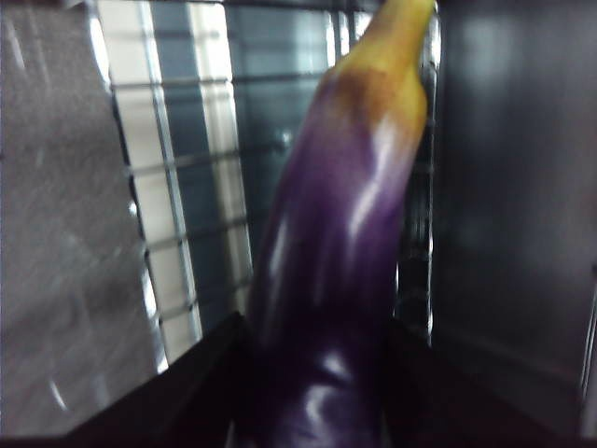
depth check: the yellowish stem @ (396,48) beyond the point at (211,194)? Nope
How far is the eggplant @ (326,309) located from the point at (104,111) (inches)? 5.6 inches
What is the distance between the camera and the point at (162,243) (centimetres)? 20.9 centimetres
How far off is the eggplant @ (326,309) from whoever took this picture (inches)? 3.6 inches
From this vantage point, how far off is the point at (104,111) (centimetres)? 18.0 centimetres
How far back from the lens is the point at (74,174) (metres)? 0.176 metres
